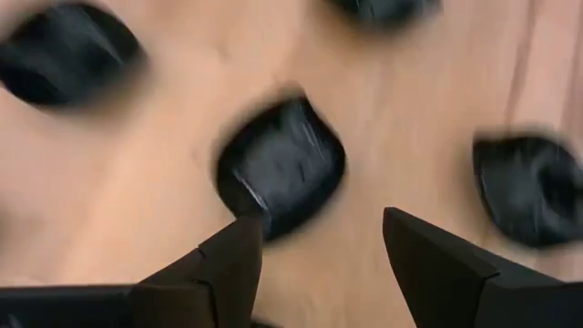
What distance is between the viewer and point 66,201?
0.671ft

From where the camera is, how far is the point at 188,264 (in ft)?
0.216

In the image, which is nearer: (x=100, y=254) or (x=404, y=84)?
(x=100, y=254)

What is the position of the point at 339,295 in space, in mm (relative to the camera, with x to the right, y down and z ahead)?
(32, 90, 206)

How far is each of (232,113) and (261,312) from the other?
144 mm

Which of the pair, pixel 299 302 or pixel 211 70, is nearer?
pixel 299 302

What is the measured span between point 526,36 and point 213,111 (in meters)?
0.274

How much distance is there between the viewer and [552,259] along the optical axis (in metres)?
0.220

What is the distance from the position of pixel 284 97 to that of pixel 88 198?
0.521ft

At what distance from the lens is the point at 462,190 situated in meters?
0.226

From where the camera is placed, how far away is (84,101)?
0.196m

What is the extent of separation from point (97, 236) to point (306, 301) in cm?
15.2

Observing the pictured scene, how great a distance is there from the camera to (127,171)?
0.211 m

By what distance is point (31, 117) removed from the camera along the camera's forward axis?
0.213 m

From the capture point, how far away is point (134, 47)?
8.37 inches

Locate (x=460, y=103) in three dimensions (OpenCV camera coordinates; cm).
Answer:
(13.6, -5.2, 23.9)

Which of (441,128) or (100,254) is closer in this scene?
(100,254)
